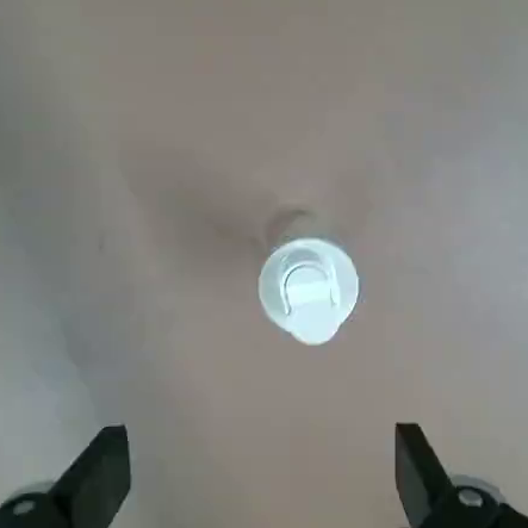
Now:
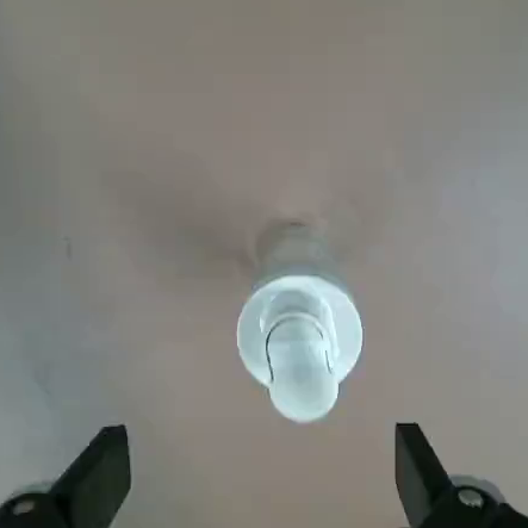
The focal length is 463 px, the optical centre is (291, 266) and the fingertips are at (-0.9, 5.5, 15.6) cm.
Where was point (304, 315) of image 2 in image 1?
[313, 263]
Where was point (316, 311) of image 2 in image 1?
[323, 262]
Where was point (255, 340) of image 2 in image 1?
[274, 291]
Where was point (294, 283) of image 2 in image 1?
[304, 244]
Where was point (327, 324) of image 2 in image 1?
[332, 272]
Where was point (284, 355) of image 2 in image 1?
[299, 294]
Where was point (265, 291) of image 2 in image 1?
[279, 252]
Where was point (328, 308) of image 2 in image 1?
[331, 261]
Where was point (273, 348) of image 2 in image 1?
[290, 290]
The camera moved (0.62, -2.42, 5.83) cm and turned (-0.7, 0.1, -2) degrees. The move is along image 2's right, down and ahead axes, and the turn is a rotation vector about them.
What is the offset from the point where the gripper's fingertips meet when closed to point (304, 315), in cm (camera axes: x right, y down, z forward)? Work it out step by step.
Same point in image 1: (313, 263)
Lens distortion: small
Without the rotation = (313, 263) rotated by (0.7, -0.1, 2) degrees = (312, 258)
Parallax in y = 258 - 315 = -57 px
Pixels from centre = 258 - 266 = -8 px
Depth = (focal length * move down - pixels from centre * move ahead) / parallax = (463 * (-2.42) - (-8) * 5.83) / (-57) = (-1120.46 - (-46.64)) / (-57) = -1073.82 / (-57) = 18.8 cm
Right of the camera = (x - centre x) * depth / focal length = (304 - 291) * 18.8 / 463 = 0.5 cm
Down from the camera = (y - centre y) * depth / focal length = (315 - 266) * 18.8 / 463 = 2.0 cm
Offset = (right, down, depth) - fingertips = (0.5, 2.0, 18.8) - (-0.9, 5.5, 15.6) = (1.4, -3.5, 3.2) cm
Between the fingers? no
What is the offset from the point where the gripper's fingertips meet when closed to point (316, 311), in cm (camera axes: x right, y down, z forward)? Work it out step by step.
Same point in image 1: (323, 262)
Lens distortion: small
Without the rotation = (323, 262) rotated by (0.7, -0.1, 2) degrees = (322, 257)
Parallax in y = 257 - 311 = -54 px
Pixels from centre = 257 - 266 = -9 px
Depth = (focal length * move down - pixels from centre * move ahead) / parallax = (463 * (-2.42) - (-9) * 5.83) / (-54) = (-1120.46 - (-52.47)) / (-54) = -1067.99 / (-54) = 19.8 cm
Right of the camera = (x - centre x) * depth / focal length = (316 - 291) * 19.8 / 463 = 1.1 cm
Down from the camera = (y - centre y) * depth / focal length = (311 - 266) * 19.8 / 463 = 1.9 cm
Offset = (right, down, depth) - fingertips = (1.1, 1.9, 19.8) - (-0.9, 5.5, 15.6) = (2.0, -3.6, 4.2) cm
Between the fingers? no
